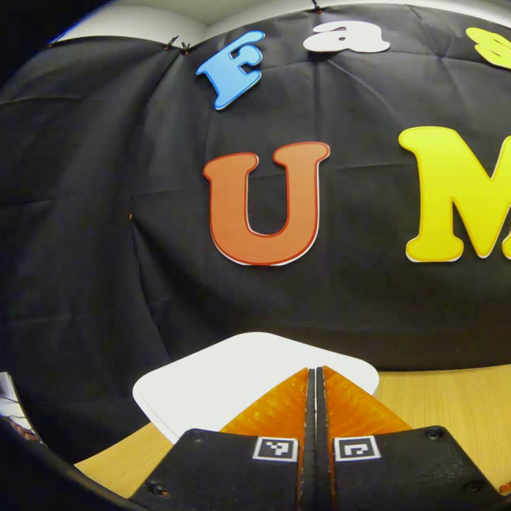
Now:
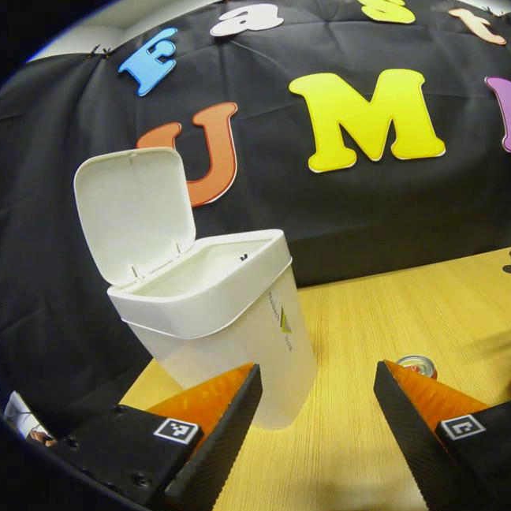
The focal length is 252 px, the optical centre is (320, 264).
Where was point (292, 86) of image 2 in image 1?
[403, 138]
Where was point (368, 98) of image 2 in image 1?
[489, 173]
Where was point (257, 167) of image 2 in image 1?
[340, 234]
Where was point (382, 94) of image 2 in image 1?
[504, 169]
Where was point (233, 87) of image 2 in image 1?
[327, 122]
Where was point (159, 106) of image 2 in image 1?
[237, 128]
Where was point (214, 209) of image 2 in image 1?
[282, 273]
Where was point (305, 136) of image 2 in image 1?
[408, 209]
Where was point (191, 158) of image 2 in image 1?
[265, 204]
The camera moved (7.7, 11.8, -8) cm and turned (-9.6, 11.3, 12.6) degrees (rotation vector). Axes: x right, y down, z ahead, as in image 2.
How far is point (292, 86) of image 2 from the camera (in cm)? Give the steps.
Match in image 1: (403, 138)
Lens distortion: too large to triangulate
Depth ~ 45.8 cm
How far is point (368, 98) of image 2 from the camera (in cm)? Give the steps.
Match in image 1: (489, 173)
Lens distortion: too large to triangulate
Depth ~ 46.7 cm
